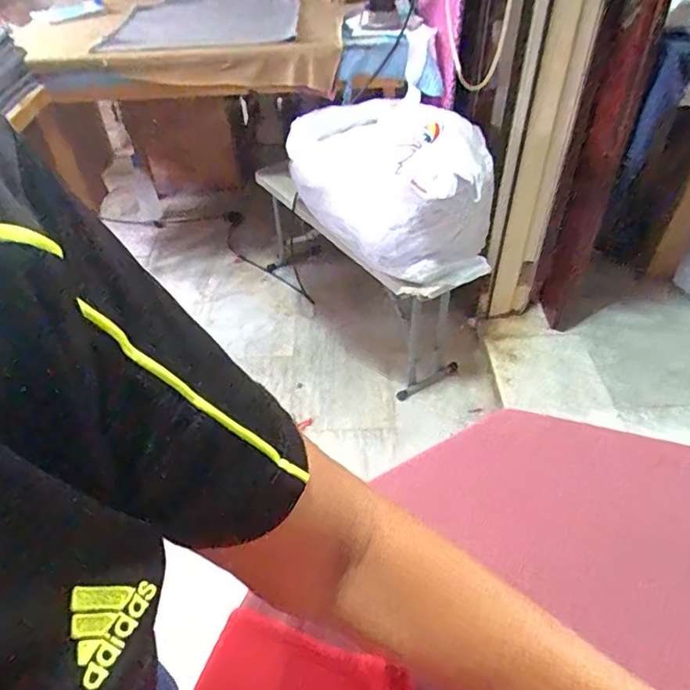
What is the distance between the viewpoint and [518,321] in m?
1.682

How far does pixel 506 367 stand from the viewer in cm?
157.8

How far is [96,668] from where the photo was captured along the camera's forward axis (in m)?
0.178

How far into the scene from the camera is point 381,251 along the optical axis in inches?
50.04

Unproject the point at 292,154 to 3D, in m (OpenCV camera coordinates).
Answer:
(-0.134, -0.490, 1.399)

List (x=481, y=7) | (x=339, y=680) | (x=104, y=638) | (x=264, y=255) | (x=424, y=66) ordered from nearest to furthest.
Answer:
1. (x=104, y=638)
2. (x=339, y=680)
3. (x=481, y=7)
4. (x=424, y=66)
5. (x=264, y=255)

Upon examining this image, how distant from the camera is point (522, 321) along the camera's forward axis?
1699mm

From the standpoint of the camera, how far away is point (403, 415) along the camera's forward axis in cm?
158.6

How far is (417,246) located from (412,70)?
0.484m

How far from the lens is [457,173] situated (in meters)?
1.140

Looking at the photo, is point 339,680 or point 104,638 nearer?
point 104,638

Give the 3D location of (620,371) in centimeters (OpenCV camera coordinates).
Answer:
(81.4, 7.7, 160.4)

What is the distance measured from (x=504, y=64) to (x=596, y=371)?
0.931 meters

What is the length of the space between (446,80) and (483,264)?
0.469 metres

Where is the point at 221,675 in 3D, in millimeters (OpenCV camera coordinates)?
(-76, 203, 333)

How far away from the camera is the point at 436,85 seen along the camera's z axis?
138.6cm

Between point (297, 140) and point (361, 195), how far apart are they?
10.48 inches

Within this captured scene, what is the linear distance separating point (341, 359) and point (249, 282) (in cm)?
46.2

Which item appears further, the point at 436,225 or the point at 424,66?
the point at 424,66

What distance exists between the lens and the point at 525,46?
3.386 feet

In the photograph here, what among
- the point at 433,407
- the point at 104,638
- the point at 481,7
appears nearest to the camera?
the point at 104,638

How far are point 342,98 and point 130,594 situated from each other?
4.667 feet

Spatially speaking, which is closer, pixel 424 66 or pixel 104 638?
pixel 104 638
